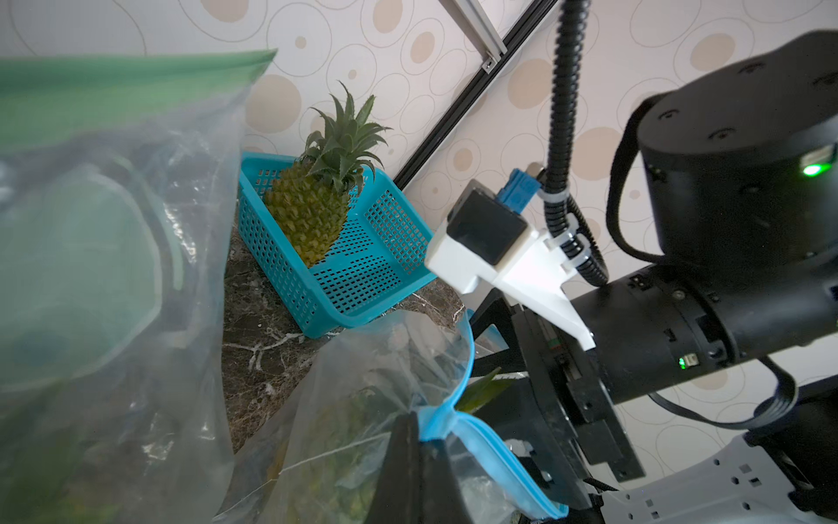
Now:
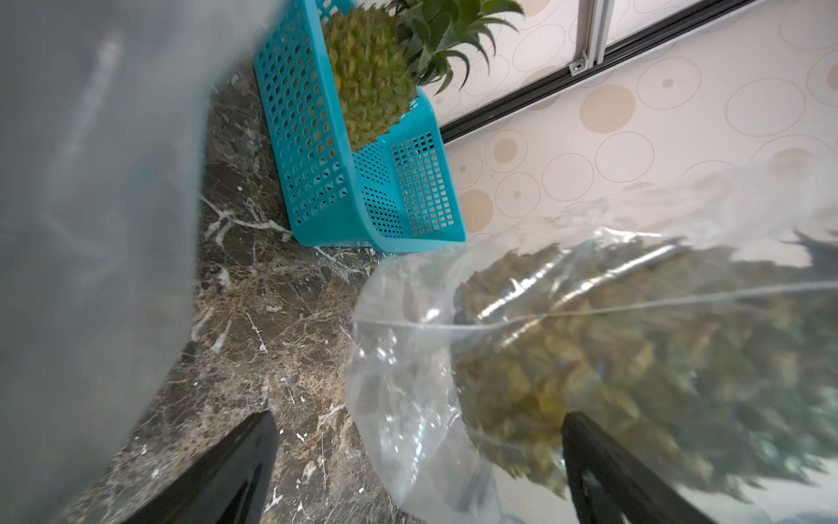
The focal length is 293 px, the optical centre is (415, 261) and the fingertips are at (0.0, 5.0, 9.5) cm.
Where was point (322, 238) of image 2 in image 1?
[322, 331]
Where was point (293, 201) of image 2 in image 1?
[296, 314]
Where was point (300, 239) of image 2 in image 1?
[310, 336]
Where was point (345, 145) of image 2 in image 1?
[305, 274]
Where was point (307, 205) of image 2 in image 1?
[303, 315]
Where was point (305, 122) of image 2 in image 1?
[281, 263]
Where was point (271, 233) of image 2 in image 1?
[290, 342]
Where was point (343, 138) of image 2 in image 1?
[302, 269]
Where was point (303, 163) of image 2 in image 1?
[291, 289]
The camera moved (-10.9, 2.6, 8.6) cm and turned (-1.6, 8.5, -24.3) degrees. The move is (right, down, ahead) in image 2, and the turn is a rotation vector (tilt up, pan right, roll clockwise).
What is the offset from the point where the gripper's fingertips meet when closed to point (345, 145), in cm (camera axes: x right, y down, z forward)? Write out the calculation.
Same point in image 1: (305, 274)
Lens distortion: small
Corrected for the turn = (305, 274) rotated by (1.6, -8.5, 24.3) degrees = (260, 207)
Disparity in x = 260 - 345 = -85 px
Pixels from centre = 260 - 415 = -155 px
Depth = (focal length · move right - pixels from centre · move ahead) / disparity = (293 · (-10.9) - (-155) · 8.6) / (-85) = (-3193.7 - (-1333)) / (-85) = -1860.7 / (-85) = 21.9 cm
Right of the camera ≈ -5.2 cm
Down from the camera ≈ -8.2 cm
From the fingertips = (right, down, depth) - fingertips = (-5.2, -8.2, 21.9) - (0.0, 5.0, 9.5) = (-5.2, -13.2, 12.4) cm
Between the fingers? no
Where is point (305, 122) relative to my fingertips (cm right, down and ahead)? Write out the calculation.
Same point in image 1: (281, 263)
Lens distortion: small
Corrected for the turn = (281, 263) rotated by (1.6, -8.5, 24.3) degrees = (239, 185)
Disparity in x = 239 - 305 = -66 px
Pixels from centre = 239 - 415 = -176 px
Depth = (focal length · move right - pixels from centre · move ahead) / disparity = (293 · (-10.9) - (-176) · 8.6) / (-66) = (-3193.7 - (-1513.6)) / (-66) = -1680.1 / (-66) = 25.5 cm
Right of the camera ≈ -9.6 cm
Down from the camera ≈ -11.4 cm
From the fingertips = (right, down, depth) - fingertips = (-9.6, -11.4, 25.5) - (0.0, 5.0, 9.5) = (-9.6, -16.4, 16.0) cm
Between the fingers? no
